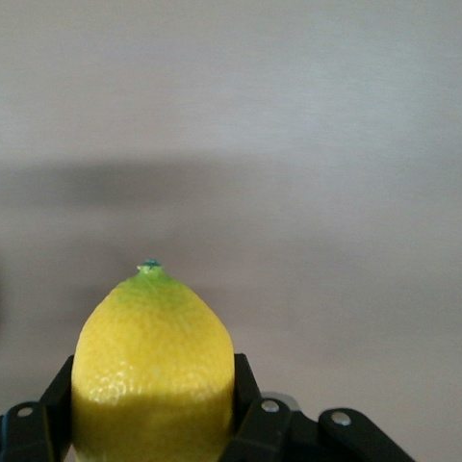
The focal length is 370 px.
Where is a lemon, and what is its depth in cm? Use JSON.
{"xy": [153, 371], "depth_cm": 11.5}
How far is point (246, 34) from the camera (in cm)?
21.7
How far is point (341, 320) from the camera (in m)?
0.250
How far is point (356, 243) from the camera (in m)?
0.238
